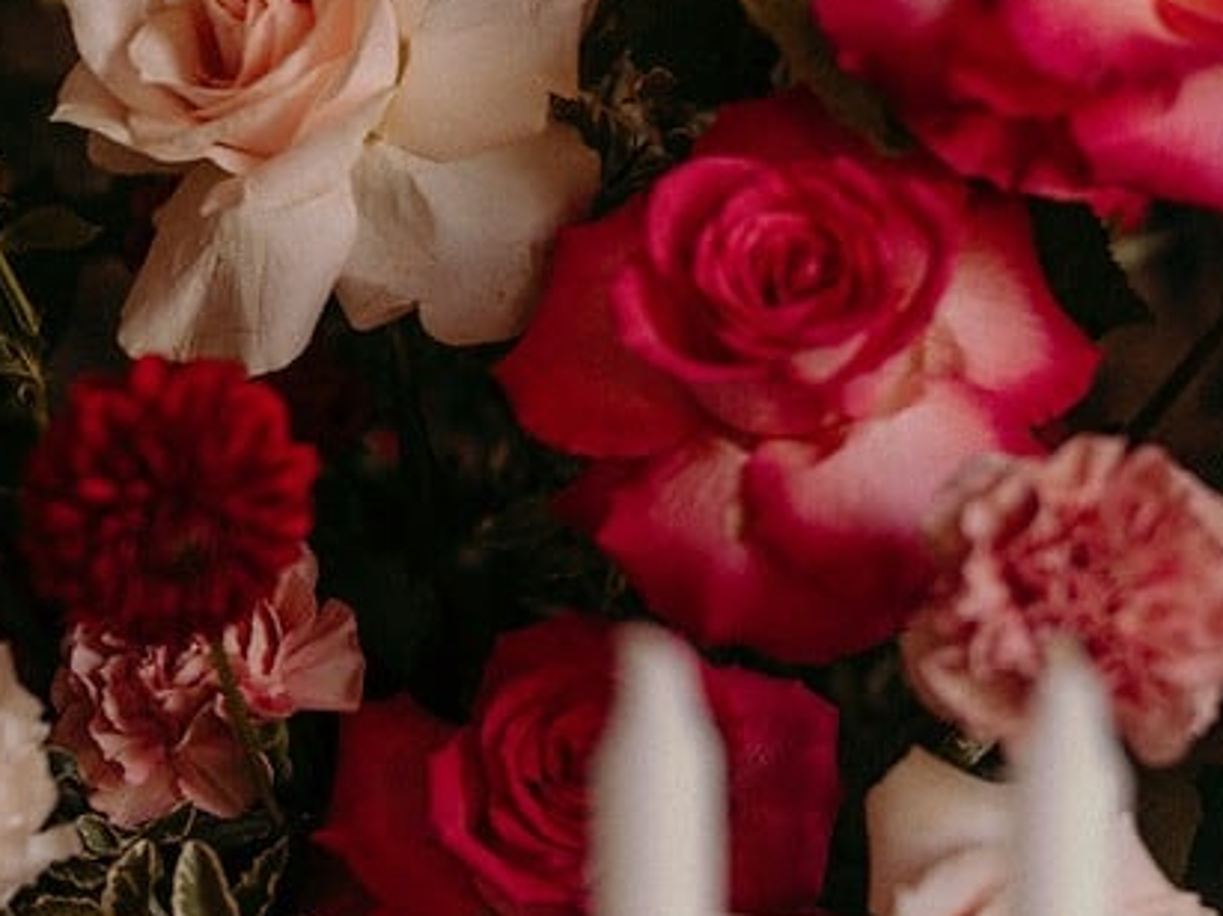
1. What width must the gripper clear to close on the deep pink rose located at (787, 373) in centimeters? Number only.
10.1
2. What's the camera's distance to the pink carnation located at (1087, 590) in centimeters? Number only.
73.5
